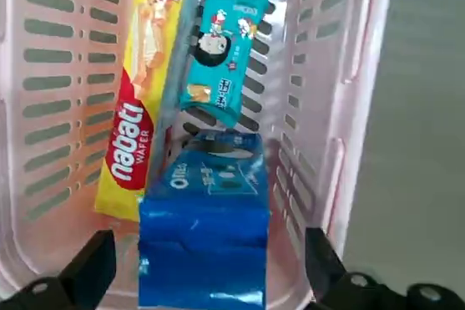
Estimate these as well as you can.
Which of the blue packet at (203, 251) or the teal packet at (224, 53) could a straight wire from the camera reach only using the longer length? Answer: the teal packet
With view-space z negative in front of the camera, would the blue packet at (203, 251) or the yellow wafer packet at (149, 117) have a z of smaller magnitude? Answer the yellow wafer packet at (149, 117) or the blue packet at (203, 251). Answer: the blue packet
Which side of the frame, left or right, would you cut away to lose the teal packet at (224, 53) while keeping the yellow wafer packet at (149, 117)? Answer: right
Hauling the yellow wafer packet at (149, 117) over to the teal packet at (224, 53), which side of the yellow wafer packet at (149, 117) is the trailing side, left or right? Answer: left
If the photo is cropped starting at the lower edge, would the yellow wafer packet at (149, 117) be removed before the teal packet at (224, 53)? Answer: yes
